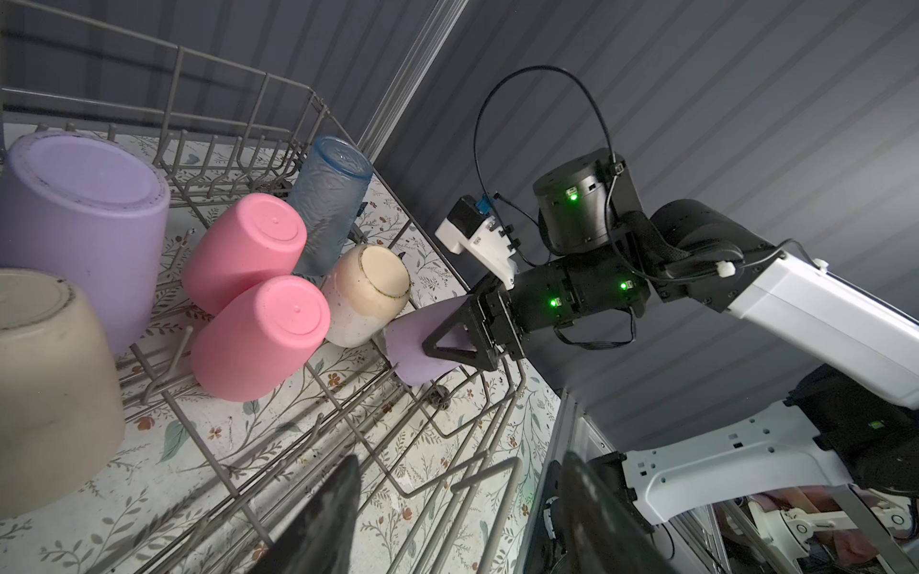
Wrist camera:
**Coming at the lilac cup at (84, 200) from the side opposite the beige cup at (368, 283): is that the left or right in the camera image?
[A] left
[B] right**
[A] left

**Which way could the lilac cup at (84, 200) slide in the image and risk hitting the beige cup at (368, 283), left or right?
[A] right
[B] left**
[A] right

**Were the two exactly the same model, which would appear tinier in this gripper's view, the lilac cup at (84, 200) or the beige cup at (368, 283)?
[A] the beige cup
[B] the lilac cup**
[A] the beige cup

